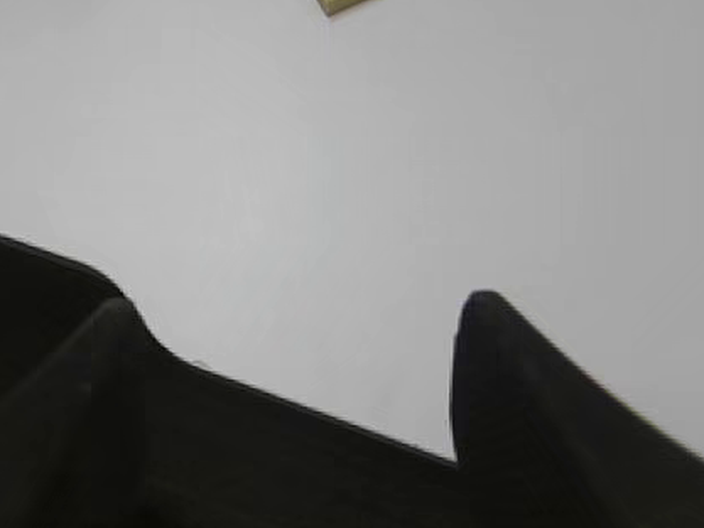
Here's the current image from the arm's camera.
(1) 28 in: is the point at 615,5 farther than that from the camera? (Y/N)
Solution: N
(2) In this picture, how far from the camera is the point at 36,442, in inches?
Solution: 3 in from the camera.
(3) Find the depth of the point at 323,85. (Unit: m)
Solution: Looks like 0.37 m.
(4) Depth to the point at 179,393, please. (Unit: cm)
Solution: Looks like 107 cm.
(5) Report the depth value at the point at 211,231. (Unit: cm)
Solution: Roughly 34 cm from the viewpoint.
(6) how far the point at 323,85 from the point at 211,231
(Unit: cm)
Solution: About 8 cm.
